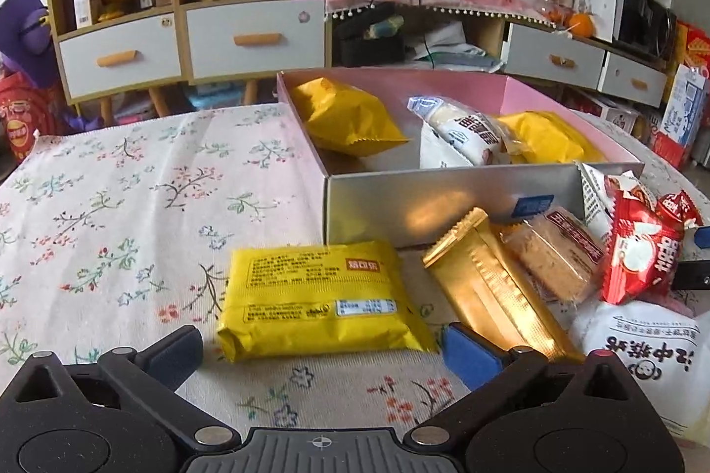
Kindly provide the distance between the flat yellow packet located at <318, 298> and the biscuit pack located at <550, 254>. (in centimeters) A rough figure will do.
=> 10 centimeters
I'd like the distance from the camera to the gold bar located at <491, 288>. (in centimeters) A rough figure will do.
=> 15 centimeters
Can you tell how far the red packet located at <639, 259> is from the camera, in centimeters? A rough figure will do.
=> 11 centimeters
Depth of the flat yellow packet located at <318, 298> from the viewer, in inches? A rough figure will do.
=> 6 inches
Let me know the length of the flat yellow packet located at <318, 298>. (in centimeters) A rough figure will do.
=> 8 centimeters
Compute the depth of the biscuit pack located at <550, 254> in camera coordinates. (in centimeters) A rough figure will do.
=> 14 centimeters
